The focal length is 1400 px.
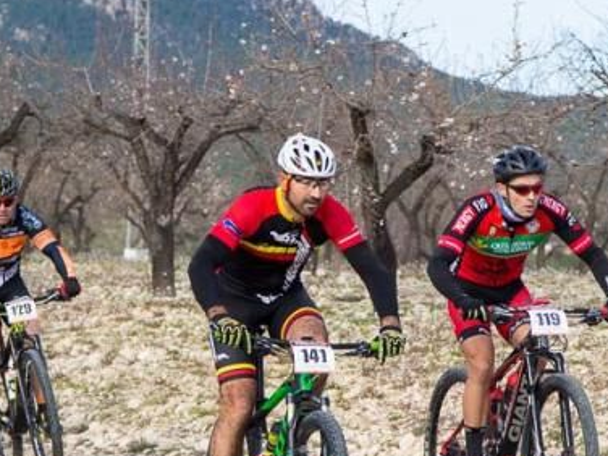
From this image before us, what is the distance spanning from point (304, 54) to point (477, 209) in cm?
1796

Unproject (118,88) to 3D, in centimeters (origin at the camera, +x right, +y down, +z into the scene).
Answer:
(-400, -302, 3026)

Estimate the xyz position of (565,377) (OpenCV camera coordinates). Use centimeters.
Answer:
(151, 87, 809)

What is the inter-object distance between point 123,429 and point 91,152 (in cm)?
2769

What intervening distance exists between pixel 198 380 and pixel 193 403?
42.5 inches

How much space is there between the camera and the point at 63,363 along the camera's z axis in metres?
17.3

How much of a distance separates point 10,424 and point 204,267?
472 cm

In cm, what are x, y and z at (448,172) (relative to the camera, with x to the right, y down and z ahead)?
(409, -157, 3956)

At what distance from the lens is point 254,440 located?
763 cm

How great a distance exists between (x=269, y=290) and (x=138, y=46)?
38696mm

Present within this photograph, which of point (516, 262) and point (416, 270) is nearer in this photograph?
point (516, 262)

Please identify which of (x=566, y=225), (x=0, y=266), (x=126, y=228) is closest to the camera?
(x=566, y=225)

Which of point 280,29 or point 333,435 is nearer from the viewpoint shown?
point 333,435

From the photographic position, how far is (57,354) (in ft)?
58.7

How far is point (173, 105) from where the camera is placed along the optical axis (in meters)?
27.6

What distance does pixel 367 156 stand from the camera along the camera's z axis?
71.4ft

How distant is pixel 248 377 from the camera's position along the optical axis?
752 centimetres

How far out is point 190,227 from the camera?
229 ft

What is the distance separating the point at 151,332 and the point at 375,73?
6480 mm

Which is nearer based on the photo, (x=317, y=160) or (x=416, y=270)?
(x=317, y=160)

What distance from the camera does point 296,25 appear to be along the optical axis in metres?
27.7

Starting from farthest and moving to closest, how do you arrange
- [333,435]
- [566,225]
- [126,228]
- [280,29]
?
[126,228]
[280,29]
[566,225]
[333,435]

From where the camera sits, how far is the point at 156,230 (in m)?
27.6
